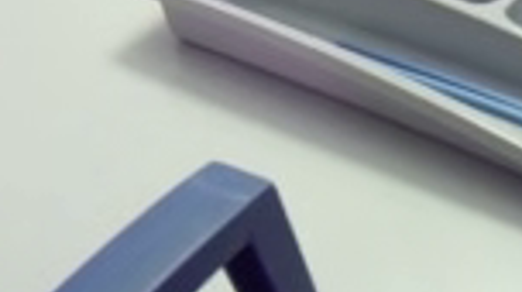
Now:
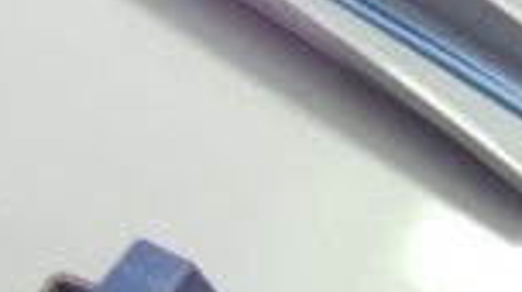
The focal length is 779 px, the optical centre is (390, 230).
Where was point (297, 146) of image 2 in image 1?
[352, 192]
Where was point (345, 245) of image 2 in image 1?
[415, 275]
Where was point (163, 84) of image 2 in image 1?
[210, 154]
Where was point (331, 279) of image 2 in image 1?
out of view
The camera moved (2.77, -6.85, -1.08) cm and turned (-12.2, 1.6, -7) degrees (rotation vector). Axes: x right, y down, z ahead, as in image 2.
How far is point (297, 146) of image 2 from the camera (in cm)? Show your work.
In image 1: (352, 192)
Lens distortion: small
Corrected for the turn = (352, 192) rotated by (12.2, -1.6, 7) degrees = (344, 16)
Shift in y = 16 − 146 = -130 px
Pixels from centre = 16 − 230 = -214 px
Depth = (focal length × move down − pixels from centre × move ahead) ÷ shift = (779 × (-6.85) − (-214) × (-1.08)) ÷ (-130) = (-5336.15 − 231.12) ÷ (-130) = -5567.27 ÷ (-130) = 42.8 cm
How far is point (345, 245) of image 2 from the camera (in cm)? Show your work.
In image 1: (415, 275)
Lens distortion: small
Corrected for the turn = (415, 275) rotated by (12.2, -1.6, 7) degrees = (398, 110)
Shift in y = 110 − 245 = -135 px
Pixels from centre = 110 − 230 = -120 px
Depth = (focal length × move down − pixels from centre × move ahead) ÷ shift = (779 × (-6.85) − (-120) × (-1.08)) ÷ (-135) = (-5336.15 − 129.6) ÷ (-135) = -5465.75 ÷ (-135) = 40.5 cm
